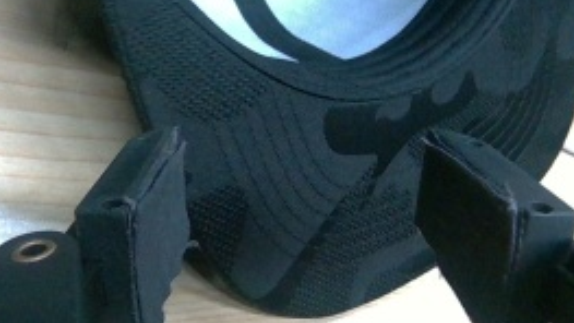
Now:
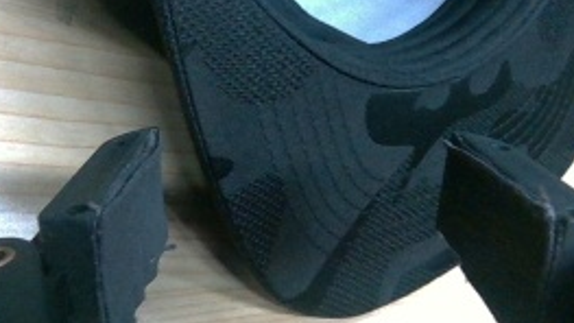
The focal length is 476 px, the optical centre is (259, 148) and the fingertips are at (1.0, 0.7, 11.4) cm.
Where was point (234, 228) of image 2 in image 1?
[197, 233]
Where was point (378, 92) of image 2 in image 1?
[336, 106]
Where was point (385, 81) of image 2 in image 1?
[342, 96]
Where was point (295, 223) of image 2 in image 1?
[258, 229]
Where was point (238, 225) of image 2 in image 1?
[201, 231]
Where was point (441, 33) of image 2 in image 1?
[408, 47]
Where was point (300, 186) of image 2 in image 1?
[261, 195]
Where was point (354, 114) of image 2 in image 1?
[312, 127]
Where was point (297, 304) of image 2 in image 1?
[265, 304]
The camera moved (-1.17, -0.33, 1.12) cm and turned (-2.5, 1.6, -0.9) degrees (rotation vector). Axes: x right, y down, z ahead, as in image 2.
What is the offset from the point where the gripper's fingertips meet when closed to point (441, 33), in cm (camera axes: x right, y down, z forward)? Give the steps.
Match in image 1: (408, 47)
Lens distortion: small
Corrected for the turn = (408, 47) rotated by (2.5, -1.6, 0.9) degrees = (397, 28)
Shift in x = 397 - 441 = -44 px
Pixels from centre = 397 - 259 = 138 px
Depth = (focal length * move right - pixels from centre * move ahead) / shift = (476 * (-1.17) - 138 * 1.12) / (-44) = (-556.92 - 154.56) / (-44) = -711.48 / (-44) = 16.2 cm
Right of the camera = (x - centre x) * depth / focal length = (441 - 259) * 16.2 / 476 = 6.2 cm
Down from the camera = (y - centre y) * depth / focal length = (33 - 148) * 16.2 / 476 = -3.9 cm
From the fingertips = (right, down, depth) - fingertips = (6.2, -3.9, 16.2) - (1.0, 0.7, 11.4) = (5.2, -4.6, 4.8) cm
Would closing now pinch that exact spot? no
